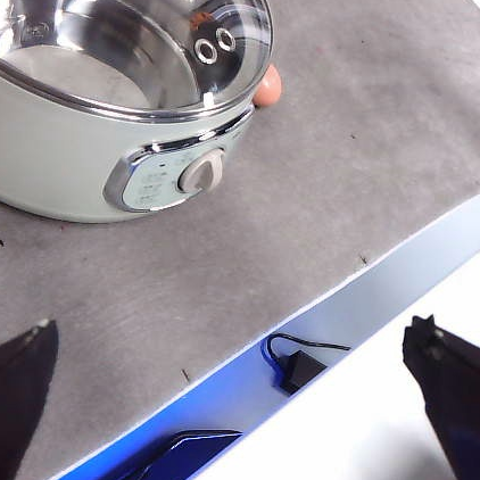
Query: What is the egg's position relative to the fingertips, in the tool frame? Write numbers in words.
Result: Right four centimetres; up one centimetre; forward forty-four centimetres.
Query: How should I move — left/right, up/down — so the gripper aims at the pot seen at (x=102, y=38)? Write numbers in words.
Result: Left twelve centimetres; up seven centimetres.
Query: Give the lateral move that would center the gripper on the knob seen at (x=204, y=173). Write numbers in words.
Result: Left two centimetres.
